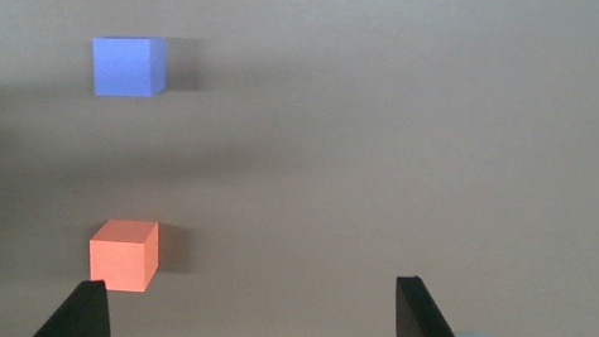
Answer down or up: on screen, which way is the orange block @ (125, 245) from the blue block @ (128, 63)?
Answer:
down
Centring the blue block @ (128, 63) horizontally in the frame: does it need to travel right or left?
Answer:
right
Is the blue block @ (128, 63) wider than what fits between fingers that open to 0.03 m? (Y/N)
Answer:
Y
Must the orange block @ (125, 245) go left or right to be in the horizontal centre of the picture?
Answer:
right
